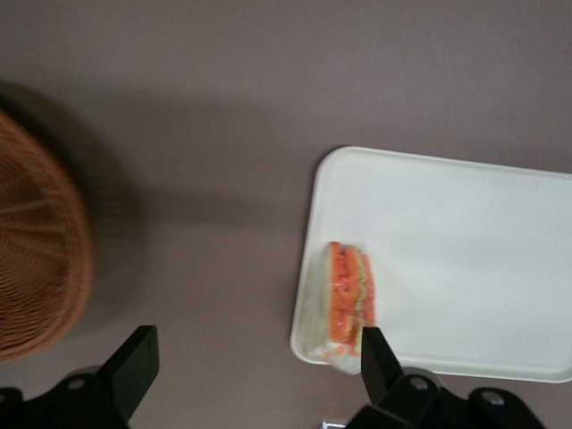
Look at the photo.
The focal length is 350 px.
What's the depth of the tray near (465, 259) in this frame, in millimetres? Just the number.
383

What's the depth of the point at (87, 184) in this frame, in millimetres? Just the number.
348

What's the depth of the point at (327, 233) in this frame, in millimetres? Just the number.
369

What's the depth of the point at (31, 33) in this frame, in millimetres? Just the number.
300

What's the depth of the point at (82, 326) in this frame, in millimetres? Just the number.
410

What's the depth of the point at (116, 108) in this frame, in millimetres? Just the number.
323

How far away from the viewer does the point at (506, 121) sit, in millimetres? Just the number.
331

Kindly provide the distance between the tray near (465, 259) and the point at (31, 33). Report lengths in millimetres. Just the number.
474

